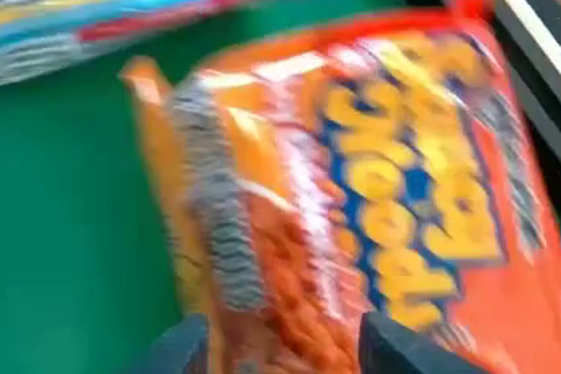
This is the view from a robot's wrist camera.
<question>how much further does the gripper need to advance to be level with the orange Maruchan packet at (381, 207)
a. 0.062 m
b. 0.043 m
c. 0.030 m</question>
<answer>b.</answer>
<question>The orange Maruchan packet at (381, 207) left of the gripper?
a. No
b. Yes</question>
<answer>a.</answer>
